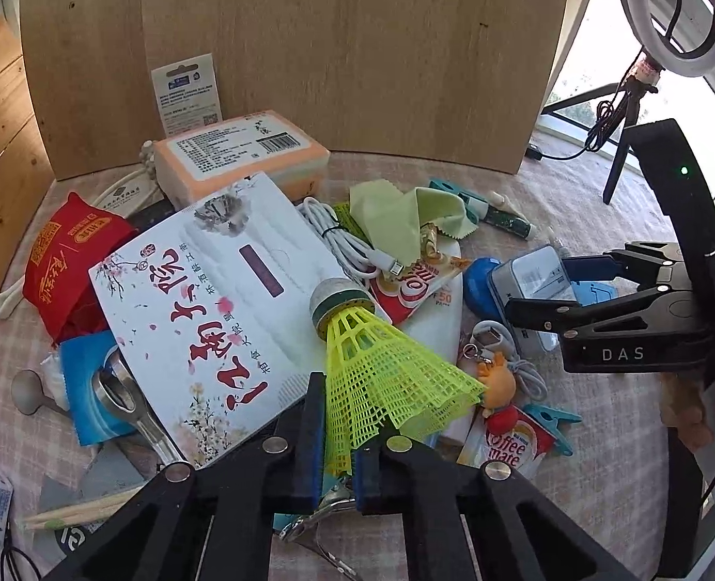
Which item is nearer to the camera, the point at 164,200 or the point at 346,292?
the point at 346,292

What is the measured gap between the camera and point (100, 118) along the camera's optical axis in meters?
0.201

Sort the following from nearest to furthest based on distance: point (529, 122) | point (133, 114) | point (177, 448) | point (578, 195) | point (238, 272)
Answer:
point (177, 448) < point (238, 272) < point (133, 114) < point (529, 122) < point (578, 195)

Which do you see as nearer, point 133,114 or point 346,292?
point 346,292

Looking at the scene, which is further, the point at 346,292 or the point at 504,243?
the point at 504,243

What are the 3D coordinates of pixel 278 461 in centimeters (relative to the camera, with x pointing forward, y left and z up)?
(7.0, 1.9, -4.4)

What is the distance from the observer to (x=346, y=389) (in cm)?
10.2

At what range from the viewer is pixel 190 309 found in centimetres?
13.1

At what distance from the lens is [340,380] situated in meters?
0.106

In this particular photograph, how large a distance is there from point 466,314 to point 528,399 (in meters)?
0.074

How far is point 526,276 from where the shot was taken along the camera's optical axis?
0.185 m

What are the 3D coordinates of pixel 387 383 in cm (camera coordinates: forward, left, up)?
(10.0, -1.0, -3.0)

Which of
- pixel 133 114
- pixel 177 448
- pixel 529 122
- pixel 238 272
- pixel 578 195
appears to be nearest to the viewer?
pixel 177 448

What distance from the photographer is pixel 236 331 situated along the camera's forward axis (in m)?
0.133

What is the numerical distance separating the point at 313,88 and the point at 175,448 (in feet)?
0.900

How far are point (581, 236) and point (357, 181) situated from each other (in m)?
0.244

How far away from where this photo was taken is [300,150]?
0.205 meters

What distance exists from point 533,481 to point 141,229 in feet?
1.094

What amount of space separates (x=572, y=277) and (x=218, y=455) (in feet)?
0.818

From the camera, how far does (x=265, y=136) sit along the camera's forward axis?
8.04 inches

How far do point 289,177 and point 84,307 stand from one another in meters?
0.163

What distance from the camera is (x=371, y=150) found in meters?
0.281

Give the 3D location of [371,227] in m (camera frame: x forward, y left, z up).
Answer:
(0.185, -0.009, 0.037)
